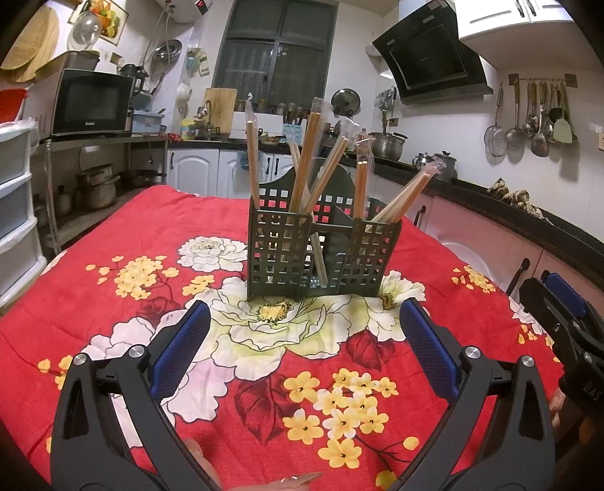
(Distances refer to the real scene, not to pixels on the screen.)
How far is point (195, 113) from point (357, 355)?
2391 millimetres

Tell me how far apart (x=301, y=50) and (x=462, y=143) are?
193.9cm

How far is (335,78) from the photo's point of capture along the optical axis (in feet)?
6.359

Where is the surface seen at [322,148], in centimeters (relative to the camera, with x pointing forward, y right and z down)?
(200.1, 19.4, -84.0)

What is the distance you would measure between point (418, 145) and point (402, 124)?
1.096ft

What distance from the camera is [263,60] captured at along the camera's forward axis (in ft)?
6.254

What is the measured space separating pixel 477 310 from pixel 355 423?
0.278m

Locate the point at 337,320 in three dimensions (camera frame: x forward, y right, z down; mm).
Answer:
(244, 40, 88)

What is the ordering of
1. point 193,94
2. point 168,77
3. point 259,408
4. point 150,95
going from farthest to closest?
point 193,94, point 168,77, point 150,95, point 259,408

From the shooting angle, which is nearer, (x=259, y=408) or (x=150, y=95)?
(x=259, y=408)

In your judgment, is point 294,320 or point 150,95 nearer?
point 294,320

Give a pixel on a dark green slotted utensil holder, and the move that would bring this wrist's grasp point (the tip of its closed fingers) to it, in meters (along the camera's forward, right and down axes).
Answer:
[321, 253], offset (0.138, 0.023, -0.020)

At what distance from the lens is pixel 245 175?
167.3cm

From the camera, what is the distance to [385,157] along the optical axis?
1.391m

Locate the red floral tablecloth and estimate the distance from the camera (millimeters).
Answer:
[113, 302], 193 millimeters

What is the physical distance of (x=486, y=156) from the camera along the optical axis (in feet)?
2.819

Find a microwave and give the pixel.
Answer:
(90, 101)

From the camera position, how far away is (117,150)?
4.116 feet

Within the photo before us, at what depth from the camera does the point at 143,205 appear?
1.556ft

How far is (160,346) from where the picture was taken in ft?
0.224
